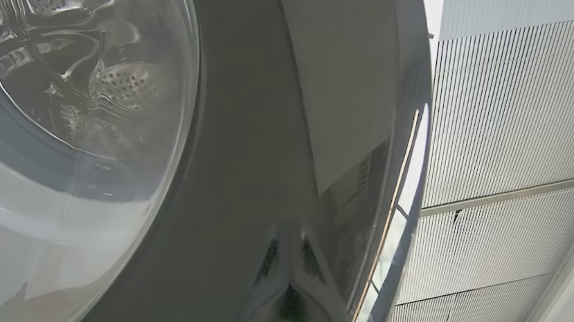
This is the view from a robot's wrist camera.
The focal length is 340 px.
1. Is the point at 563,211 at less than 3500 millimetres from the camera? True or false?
true
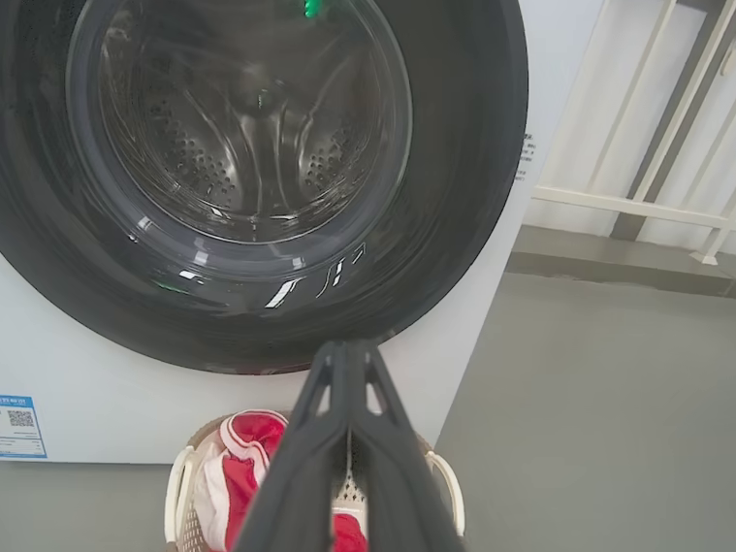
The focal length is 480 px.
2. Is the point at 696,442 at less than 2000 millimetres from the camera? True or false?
true
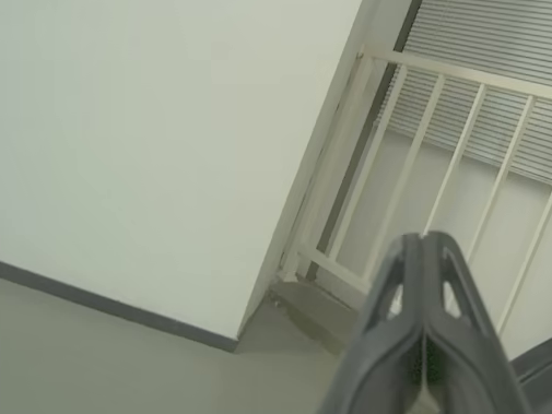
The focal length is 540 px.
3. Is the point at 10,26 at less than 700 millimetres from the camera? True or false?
false
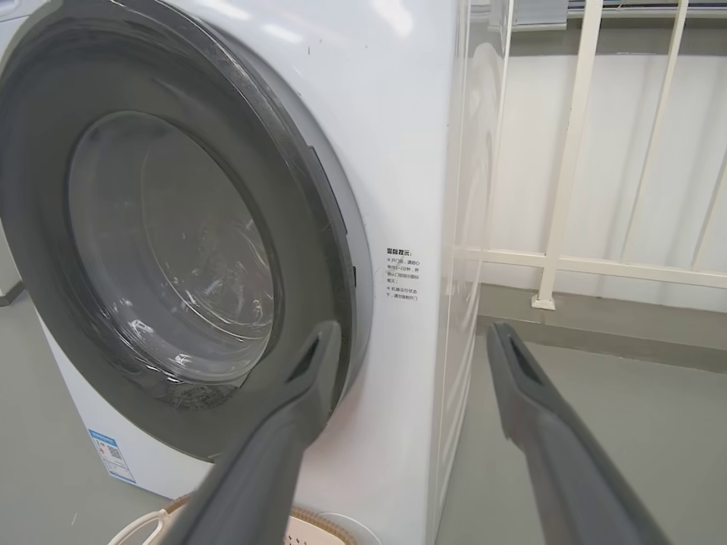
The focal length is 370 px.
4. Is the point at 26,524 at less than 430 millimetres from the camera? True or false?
false
